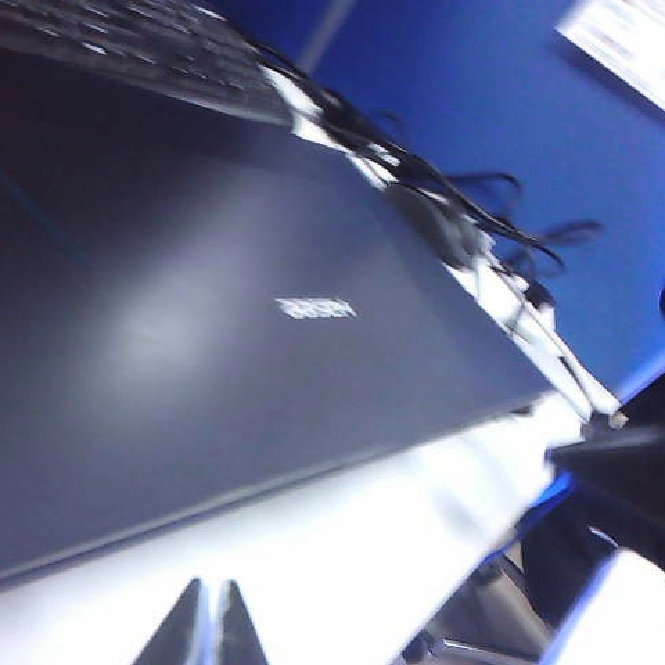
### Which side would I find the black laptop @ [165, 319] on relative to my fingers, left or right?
left

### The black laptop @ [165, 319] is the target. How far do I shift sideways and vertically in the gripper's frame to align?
3.3 centimeters left, then 2.8 centimeters down

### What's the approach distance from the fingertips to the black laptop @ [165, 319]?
14.1 centimeters

